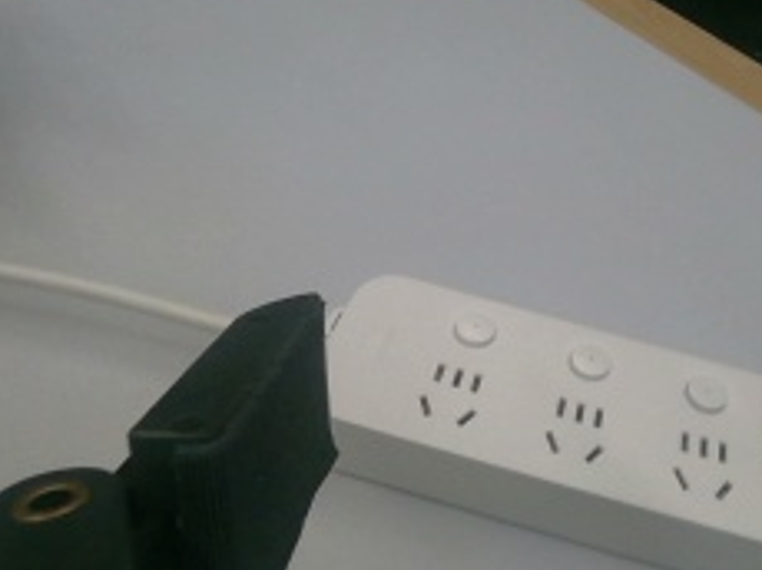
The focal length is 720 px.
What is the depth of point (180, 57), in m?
0.398
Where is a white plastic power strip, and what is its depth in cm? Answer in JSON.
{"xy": [561, 429], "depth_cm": 22.7}
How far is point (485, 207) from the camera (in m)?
0.347
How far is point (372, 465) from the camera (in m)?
0.231
